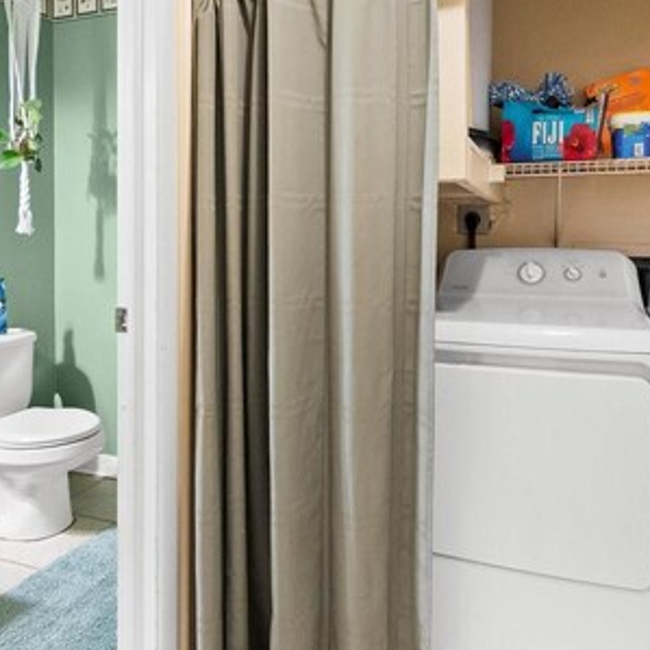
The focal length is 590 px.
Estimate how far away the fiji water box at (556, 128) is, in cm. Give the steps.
Edge pixels: (500, 130), (599, 130)
Real span ≈ 33.0 cm
Span in the image = 599 - 500 = 99 px
Distance = focal length * real span / span in the image = 590 * 33.0 / 99 = 196.7 cm
